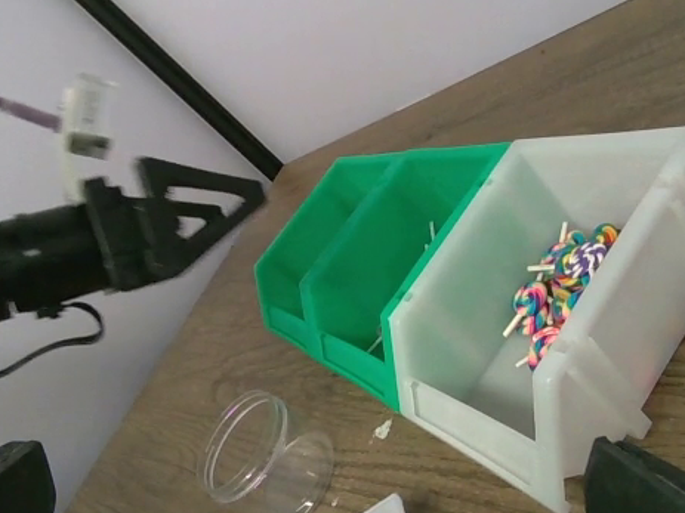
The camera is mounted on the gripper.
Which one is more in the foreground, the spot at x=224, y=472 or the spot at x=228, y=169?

the spot at x=224, y=472

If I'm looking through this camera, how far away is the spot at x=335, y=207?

approximately 23 inches

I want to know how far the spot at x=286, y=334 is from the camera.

approximately 20 inches

